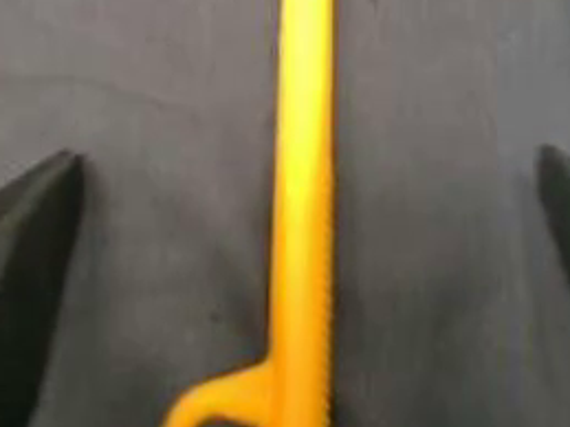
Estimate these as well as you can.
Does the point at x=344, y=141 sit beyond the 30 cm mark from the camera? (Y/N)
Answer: N
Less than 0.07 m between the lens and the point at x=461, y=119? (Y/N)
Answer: N
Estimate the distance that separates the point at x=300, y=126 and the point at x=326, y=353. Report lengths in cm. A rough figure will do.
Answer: 3 cm
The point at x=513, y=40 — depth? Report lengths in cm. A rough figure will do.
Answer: 17 cm
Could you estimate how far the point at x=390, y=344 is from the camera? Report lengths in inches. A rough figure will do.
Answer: 6 in
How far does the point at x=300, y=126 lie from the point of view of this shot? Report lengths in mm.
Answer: 145 mm
